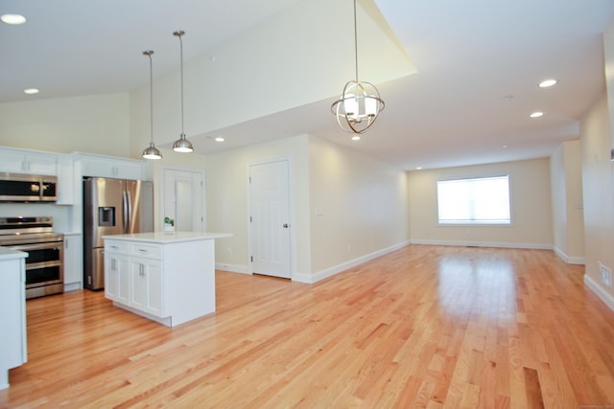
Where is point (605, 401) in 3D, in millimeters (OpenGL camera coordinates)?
(1713, -1133, -1727)

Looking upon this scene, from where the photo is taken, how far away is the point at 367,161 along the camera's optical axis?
6.66 m

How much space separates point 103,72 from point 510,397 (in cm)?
576

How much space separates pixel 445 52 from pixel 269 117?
2186 mm

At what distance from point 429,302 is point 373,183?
3.72 meters

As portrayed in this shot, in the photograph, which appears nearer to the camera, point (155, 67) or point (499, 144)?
point (155, 67)

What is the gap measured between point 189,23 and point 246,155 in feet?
7.67

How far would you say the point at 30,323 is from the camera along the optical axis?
312cm

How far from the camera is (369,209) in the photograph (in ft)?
21.8

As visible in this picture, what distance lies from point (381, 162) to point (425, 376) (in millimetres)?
5850

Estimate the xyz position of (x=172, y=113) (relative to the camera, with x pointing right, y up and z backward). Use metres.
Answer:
(-2.27, 1.53, -5.07)

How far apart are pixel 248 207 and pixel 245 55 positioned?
2499 millimetres

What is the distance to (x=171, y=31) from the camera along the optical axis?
3664mm

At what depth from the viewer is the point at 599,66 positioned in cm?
272

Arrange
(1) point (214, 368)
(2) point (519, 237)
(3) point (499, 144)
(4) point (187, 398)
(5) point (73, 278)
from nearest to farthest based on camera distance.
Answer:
(4) point (187, 398), (1) point (214, 368), (5) point (73, 278), (3) point (499, 144), (2) point (519, 237)

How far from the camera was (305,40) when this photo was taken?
3469mm

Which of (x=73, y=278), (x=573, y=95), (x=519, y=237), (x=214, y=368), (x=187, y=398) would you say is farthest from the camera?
(x=519, y=237)

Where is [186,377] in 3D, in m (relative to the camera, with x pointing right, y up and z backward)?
(-0.82, -1.18, -2.05)

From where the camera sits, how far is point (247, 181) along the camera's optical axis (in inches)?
216

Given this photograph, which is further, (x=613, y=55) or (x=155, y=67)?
(x=155, y=67)

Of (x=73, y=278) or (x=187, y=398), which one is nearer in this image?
(x=187, y=398)

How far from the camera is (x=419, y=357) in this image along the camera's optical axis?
2.28 metres

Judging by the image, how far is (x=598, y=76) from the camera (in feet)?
9.58
